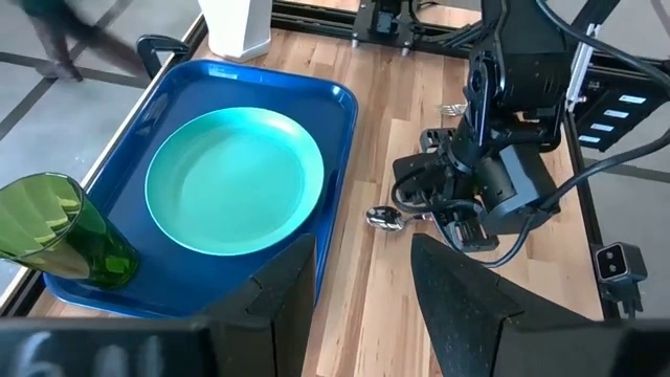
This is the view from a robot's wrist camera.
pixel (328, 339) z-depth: 42.2 centimetres
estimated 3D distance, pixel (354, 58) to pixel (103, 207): 52.8 centimetres
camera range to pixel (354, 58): 70.3 centimetres
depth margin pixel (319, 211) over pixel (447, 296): 42.9 centimetres
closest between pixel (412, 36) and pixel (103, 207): Pixel (103, 207)
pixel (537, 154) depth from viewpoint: 30.0 centimetres
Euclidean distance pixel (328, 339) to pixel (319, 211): 17.9 centimetres
